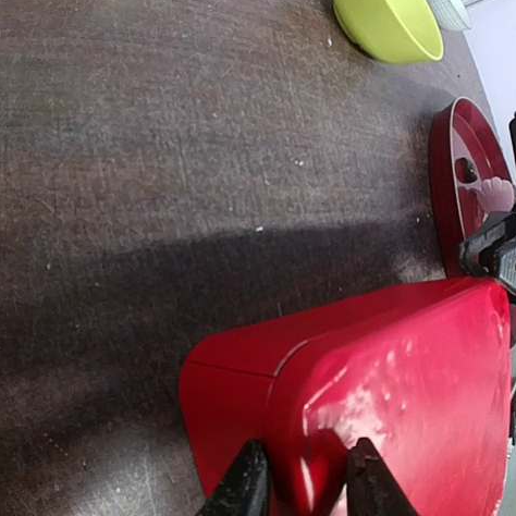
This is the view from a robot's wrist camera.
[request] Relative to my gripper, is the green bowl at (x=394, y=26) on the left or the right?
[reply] right
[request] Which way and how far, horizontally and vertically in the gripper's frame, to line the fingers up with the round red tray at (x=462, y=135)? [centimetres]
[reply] right by 18.8 cm and up by 6.7 cm
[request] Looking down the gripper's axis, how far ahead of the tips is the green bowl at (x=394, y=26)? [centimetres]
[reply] approximately 19.0 cm
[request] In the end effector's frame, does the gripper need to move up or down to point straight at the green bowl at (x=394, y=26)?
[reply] up
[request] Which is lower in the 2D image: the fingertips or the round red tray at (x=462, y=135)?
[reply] the fingertips
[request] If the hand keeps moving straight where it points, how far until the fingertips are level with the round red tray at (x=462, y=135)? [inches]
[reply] approximately 14.4 in
